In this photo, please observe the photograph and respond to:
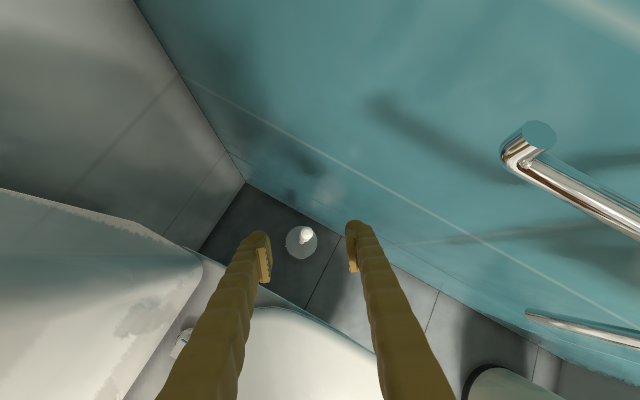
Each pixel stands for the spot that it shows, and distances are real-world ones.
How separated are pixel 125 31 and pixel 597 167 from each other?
1.468ft

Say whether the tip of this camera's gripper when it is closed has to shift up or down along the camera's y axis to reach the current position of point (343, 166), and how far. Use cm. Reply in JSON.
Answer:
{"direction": "up", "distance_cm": 9.7}

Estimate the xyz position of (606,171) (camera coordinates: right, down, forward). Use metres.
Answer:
(0.196, -0.019, 0.155)

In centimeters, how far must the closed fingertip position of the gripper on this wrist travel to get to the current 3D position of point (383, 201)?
19.5

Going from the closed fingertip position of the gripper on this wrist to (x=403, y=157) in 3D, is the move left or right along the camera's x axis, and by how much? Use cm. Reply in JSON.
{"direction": "right", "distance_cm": 10.4}

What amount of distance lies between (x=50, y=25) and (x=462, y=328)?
1113 millimetres

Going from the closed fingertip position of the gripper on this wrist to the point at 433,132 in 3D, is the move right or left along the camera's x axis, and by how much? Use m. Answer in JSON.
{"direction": "right", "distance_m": 0.111}

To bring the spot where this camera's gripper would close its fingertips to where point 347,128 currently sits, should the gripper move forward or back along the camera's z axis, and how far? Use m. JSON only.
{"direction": "forward", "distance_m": 0.025}

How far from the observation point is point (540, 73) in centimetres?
12.6

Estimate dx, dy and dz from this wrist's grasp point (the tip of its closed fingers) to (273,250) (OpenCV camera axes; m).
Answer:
(-0.148, 0.127, 0.548)

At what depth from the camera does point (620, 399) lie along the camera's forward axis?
0.644 m

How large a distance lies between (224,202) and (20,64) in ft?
1.864

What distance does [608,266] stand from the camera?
0.790 ft

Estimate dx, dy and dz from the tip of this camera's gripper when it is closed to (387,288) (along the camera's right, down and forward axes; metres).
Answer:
(0.046, -0.002, -0.114)

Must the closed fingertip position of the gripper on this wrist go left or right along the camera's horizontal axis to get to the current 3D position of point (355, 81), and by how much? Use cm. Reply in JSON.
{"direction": "right", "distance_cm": 4.2}

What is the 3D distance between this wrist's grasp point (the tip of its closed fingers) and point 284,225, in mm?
586

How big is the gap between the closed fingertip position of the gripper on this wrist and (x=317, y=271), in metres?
0.583

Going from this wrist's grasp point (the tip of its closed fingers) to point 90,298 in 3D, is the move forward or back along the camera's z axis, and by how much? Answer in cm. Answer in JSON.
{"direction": "back", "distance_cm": 8.0}

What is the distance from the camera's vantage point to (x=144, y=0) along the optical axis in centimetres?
23.4

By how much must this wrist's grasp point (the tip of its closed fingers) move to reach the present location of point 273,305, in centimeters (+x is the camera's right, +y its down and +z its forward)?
(-6.3, 12.2, 13.3)
